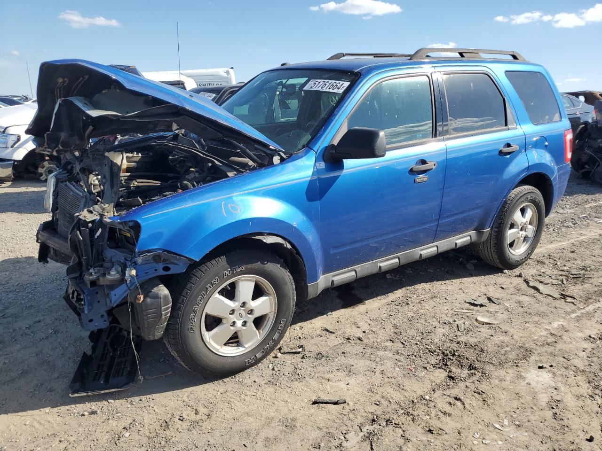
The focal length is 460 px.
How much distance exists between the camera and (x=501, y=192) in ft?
14.2

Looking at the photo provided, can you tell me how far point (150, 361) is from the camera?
3328mm

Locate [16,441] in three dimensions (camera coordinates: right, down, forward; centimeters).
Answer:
(-157, 120, 256)

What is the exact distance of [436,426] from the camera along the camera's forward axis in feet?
8.73

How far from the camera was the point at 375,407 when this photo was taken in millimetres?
2834

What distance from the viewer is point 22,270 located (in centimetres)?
476

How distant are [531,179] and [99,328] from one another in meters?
4.20

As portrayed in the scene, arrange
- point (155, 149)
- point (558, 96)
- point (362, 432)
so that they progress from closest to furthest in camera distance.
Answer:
point (362, 432)
point (155, 149)
point (558, 96)

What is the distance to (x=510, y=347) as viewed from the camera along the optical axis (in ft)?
11.4

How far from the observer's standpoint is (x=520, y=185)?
181 inches

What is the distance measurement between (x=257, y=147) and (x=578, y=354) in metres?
2.76

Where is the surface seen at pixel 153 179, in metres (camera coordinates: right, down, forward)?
(-1.24, -0.38, 3.89)

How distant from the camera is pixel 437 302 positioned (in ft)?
13.8

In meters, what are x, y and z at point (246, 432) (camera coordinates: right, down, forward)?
(-0.31, 1.18, 2.63)

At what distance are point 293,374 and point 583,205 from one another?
6653 mm

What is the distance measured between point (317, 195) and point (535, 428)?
1920 millimetres

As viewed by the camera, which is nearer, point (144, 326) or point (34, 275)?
point (144, 326)

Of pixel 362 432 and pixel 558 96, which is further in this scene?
pixel 558 96

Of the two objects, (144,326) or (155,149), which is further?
(155,149)

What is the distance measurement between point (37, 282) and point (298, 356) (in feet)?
9.13

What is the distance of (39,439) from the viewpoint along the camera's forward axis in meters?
2.58

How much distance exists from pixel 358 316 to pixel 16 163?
8439 millimetres

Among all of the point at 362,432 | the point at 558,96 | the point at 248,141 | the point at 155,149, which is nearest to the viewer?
the point at 362,432
